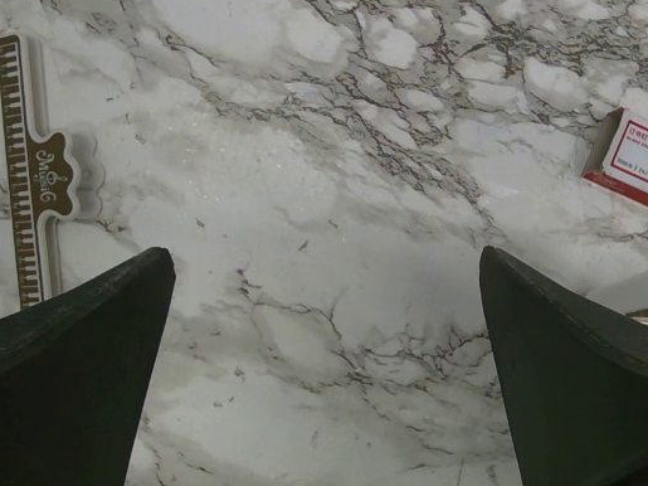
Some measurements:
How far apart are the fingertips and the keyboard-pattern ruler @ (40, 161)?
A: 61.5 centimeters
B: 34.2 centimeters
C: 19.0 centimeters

C: 19.0 centimeters

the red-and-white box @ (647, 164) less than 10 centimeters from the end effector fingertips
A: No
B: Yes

A: No

